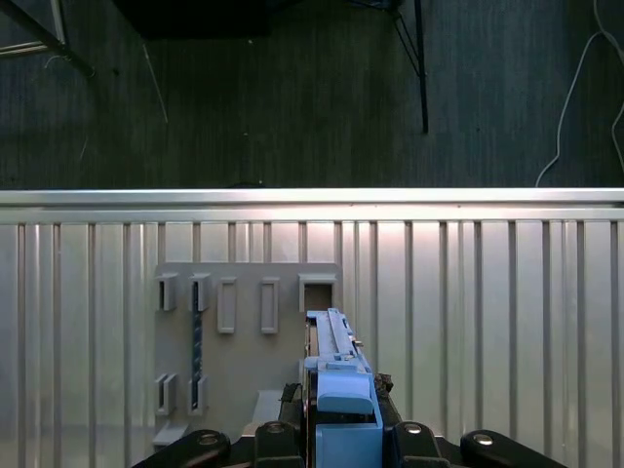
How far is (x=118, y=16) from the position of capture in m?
1.250

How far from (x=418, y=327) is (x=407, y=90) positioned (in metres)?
1.040

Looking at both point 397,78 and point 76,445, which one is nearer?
point 76,445

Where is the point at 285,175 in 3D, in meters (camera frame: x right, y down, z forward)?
(-0.088, -0.207, 1.256)

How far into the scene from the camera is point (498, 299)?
1.429 feet

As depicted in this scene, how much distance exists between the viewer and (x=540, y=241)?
437 millimetres

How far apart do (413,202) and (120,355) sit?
1.221 feet

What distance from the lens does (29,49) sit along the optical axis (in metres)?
1.066

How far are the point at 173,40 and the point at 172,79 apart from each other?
13.0 cm

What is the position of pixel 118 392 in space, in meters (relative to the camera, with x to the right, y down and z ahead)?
(-0.217, 0.173, 0.429)

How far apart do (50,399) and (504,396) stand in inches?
20.20

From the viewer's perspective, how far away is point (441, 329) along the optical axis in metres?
0.435

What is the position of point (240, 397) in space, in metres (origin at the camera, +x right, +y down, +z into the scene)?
(-0.079, 0.174, 0.422)

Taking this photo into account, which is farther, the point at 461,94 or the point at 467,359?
the point at 461,94

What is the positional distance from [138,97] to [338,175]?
702 mm

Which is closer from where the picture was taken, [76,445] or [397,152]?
[76,445]

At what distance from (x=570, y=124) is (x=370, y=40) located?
0.732m

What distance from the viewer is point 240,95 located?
1256 millimetres

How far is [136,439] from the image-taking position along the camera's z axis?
0.429 m

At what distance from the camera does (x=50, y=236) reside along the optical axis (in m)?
0.428

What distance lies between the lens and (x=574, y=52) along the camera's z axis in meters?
1.295
